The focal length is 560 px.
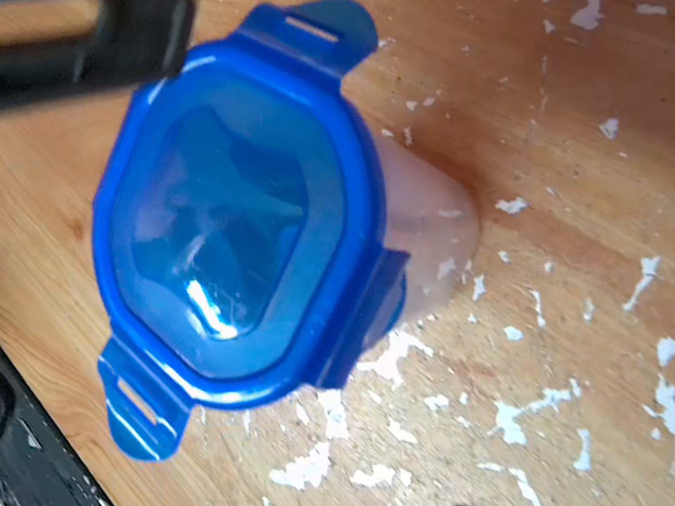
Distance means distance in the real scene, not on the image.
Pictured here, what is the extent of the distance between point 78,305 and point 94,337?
1.00 inches

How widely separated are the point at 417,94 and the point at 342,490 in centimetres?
18.0

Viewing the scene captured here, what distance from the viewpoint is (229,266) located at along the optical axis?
0.13 metres

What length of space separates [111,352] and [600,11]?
0.22 meters

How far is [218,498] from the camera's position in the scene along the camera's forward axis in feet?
1.01

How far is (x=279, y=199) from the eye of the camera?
0.12 meters

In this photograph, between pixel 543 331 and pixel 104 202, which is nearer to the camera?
pixel 104 202

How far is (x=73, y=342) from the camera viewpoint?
0.36 metres

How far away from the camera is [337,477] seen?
0.28 m

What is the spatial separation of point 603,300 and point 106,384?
0.19 m

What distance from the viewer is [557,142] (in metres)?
0.24

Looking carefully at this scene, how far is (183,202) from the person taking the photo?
0.432 ft

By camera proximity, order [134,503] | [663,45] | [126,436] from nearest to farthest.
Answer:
[126,436] < [663,45] < [134,503]

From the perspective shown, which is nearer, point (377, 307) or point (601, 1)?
point (377, 307)

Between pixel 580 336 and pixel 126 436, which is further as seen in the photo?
pixel 580 336

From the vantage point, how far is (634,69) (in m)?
0.23

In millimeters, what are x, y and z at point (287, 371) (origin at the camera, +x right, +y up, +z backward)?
(-12, -24, -123)

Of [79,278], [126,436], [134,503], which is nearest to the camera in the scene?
[126,436]

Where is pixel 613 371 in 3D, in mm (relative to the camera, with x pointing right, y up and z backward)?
(102, -41, -234)

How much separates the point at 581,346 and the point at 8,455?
0.39 metres

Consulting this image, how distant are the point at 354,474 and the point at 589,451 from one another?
0.331 ft

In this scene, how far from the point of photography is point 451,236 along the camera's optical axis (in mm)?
230

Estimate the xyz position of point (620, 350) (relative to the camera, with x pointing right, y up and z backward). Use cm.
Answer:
(10.5, -3.4, -23.3)
